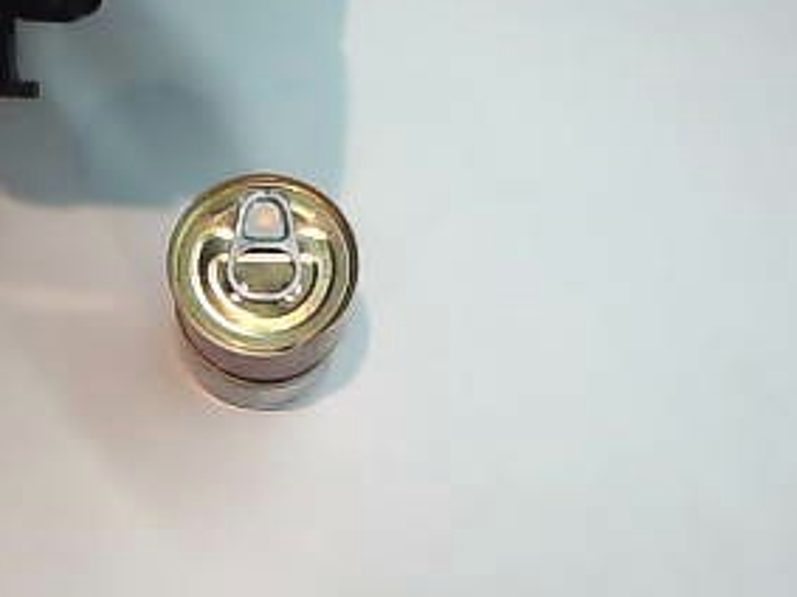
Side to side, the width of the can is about 5.1 centimetres.
